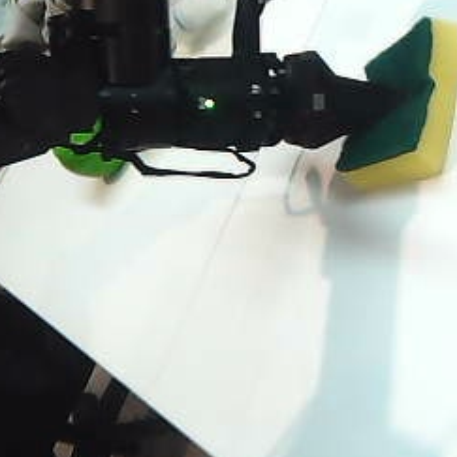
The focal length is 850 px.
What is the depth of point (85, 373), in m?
1.953
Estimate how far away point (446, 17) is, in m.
0.587
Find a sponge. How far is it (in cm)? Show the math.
Location: (403, 147)
Edge pixels: (386, 184), (419, 22)
Size in pixels = sqrt((419 - 386)**2 + (184 - 22)**2) = 165 px
Real size ~ 10.7 cm
Distance = focal length * real size / size in pixels = 850 * 10.7 / 165 = 55.1 cm
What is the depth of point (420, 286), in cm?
51.4
